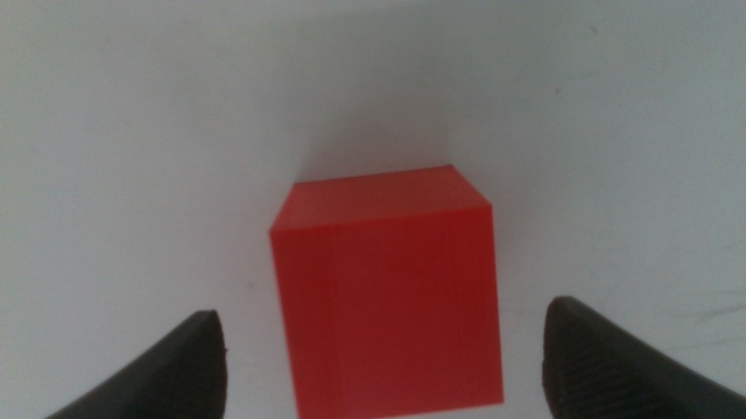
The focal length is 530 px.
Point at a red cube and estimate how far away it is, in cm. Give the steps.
Pixel: (387, 290)
Endpoints: (281, 306), (495, 282)
Span in pixels = √((495 − 281)² + (306 − 282)²) = 215 px
True span ≈ 5.2 cm
Distance from the camera = focal length × true span ÷ span in pixels = 530 × 5.2 ÷ 215 = 12.8 cm
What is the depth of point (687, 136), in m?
0.161
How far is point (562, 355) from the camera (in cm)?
10.9
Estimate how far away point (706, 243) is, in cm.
17.0
